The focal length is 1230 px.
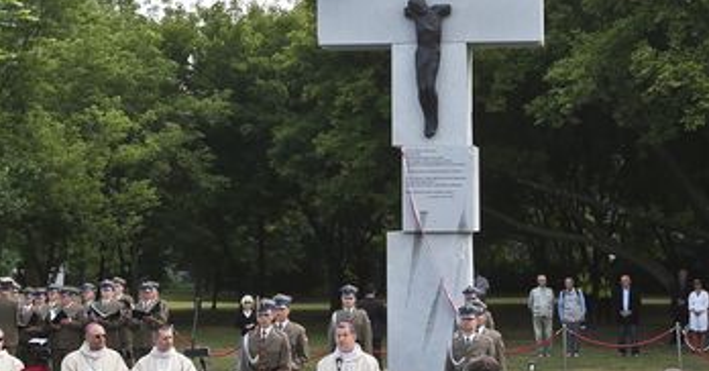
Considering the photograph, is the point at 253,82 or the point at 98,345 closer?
the point at 98,345

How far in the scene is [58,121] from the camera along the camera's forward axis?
30.4 meters

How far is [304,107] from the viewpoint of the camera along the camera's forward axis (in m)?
38.5

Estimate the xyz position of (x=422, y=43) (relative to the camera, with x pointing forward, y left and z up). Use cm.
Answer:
(1550, -86, 176)

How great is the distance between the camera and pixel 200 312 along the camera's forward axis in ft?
146

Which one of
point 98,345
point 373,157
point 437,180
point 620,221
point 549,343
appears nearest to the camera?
point 98,345

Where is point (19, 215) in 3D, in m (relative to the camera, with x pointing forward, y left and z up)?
(27.87, 7.47, -0.67)

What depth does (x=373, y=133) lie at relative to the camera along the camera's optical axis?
99.4 ft

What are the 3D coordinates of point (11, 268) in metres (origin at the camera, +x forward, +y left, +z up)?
(27.32, 7.52, -1.82)

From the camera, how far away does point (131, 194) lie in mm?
33109

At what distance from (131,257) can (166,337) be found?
34.5m

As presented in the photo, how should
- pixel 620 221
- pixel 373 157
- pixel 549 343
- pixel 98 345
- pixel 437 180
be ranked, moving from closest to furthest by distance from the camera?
pixel 98 345, pixel 437 180, pixel 549 343, pixel 373 157, pixel 620 221

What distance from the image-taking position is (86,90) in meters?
32.9

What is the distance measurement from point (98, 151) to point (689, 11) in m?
14.9

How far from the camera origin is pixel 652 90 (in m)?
24.5

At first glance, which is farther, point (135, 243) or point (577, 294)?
point (135, 243)

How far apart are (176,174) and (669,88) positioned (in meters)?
17.4

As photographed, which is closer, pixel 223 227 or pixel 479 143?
pixel 479 143

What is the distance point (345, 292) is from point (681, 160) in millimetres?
19294

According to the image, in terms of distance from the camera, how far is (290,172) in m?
34.6

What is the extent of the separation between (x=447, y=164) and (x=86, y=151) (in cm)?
1660

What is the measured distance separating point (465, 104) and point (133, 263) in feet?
101

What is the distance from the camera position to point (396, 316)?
1547 cm
